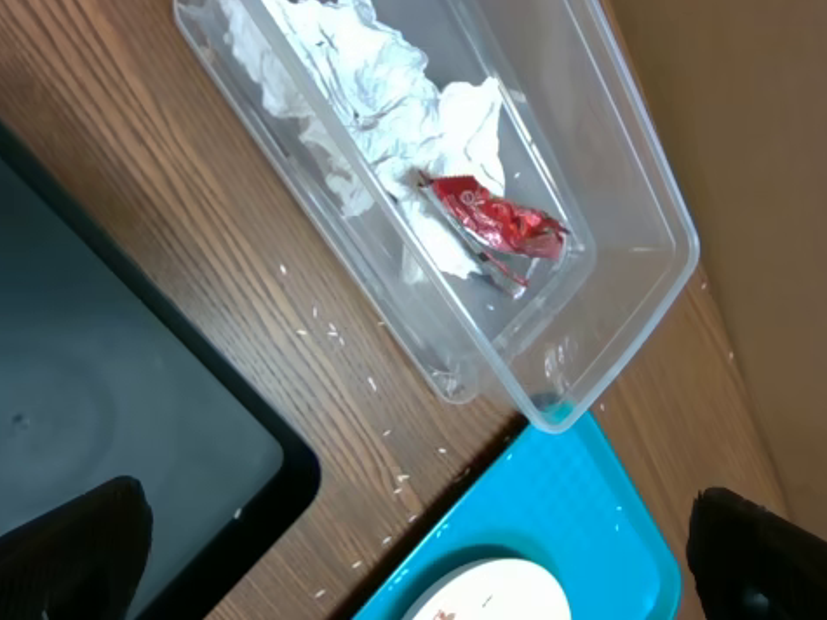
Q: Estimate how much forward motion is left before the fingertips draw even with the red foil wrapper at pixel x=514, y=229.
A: 0.314 meters ahead.
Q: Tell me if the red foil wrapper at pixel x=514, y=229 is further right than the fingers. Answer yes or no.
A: Yes
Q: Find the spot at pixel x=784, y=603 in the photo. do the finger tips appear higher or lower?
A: The finger tips are higher in the photo.
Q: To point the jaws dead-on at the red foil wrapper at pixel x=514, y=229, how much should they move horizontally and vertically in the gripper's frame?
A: Move 0.065 meters right and 0.054 meters down.
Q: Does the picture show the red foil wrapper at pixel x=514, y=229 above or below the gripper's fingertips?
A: In the picture, the red foil wrapper at pixel x=514, y=229 is above the gripper's fingertips.
